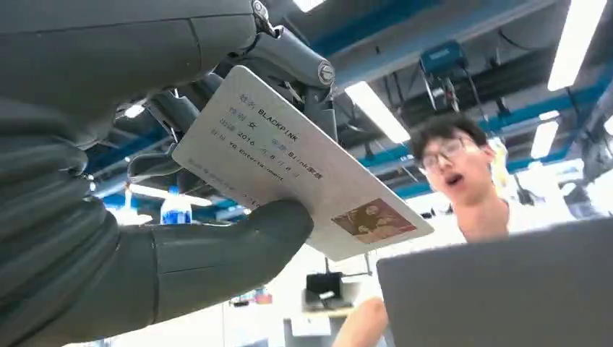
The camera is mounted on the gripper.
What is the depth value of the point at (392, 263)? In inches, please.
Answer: 10.3 in
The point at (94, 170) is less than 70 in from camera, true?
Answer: no
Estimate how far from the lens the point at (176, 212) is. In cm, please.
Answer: 66.1 cm
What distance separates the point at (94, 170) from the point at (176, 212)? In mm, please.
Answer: 3434 mm
